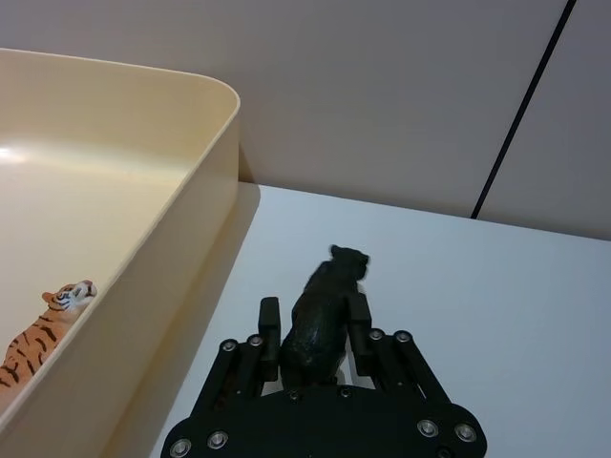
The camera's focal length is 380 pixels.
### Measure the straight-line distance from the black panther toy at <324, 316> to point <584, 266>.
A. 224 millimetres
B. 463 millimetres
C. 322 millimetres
A

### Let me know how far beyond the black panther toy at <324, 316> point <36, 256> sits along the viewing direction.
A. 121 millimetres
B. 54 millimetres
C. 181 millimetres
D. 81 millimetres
D

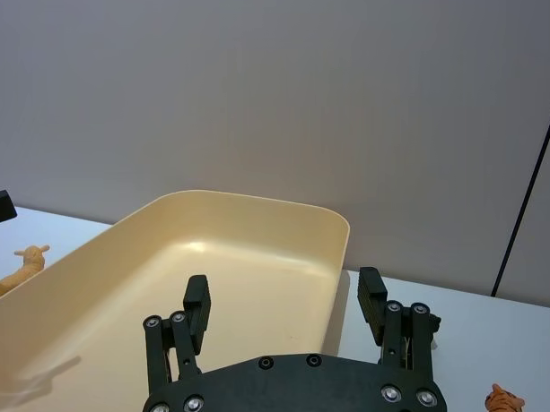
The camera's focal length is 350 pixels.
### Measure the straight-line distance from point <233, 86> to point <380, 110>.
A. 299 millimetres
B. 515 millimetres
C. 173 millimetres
C

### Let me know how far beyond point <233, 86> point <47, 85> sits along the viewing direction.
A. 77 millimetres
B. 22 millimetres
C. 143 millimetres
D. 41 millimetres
A

